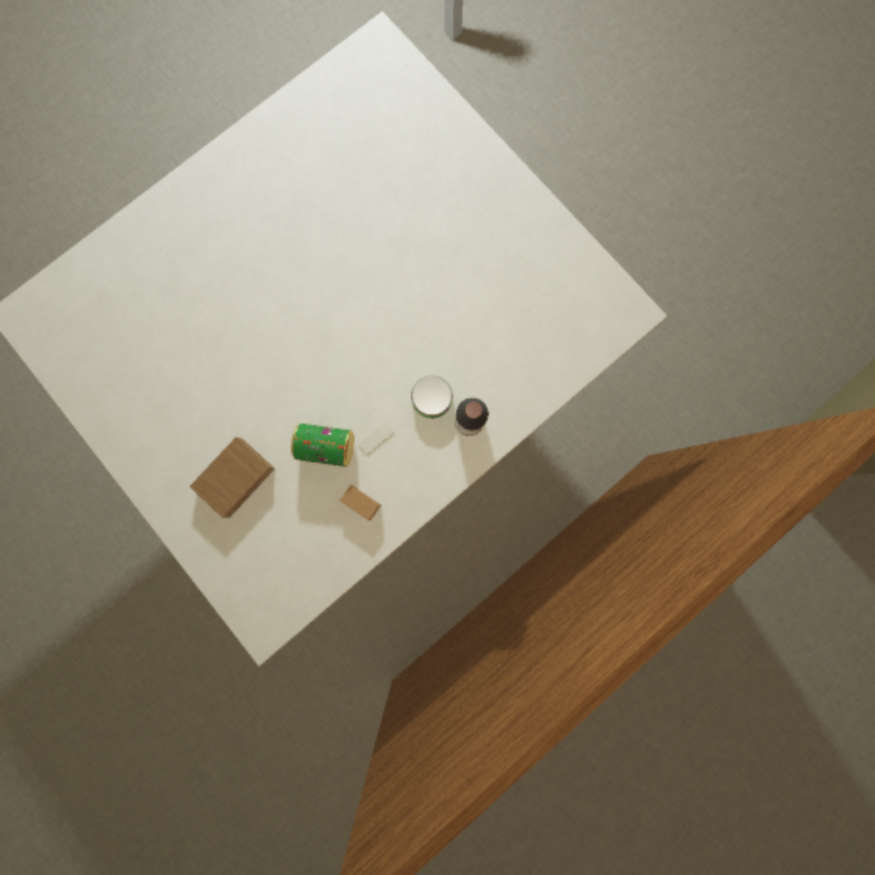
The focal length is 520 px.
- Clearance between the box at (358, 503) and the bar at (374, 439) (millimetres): 69 mm
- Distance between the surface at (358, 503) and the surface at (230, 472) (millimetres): 261 mm
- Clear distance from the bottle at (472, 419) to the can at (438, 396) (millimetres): 17 mm
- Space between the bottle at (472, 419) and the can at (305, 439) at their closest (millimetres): 205 mm
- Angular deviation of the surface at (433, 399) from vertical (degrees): 90°
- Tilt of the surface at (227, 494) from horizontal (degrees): 0°
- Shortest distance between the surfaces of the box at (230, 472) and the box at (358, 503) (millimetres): 154 mm
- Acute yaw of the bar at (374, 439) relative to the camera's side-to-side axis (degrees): 41°
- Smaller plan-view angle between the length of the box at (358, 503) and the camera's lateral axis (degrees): 34°
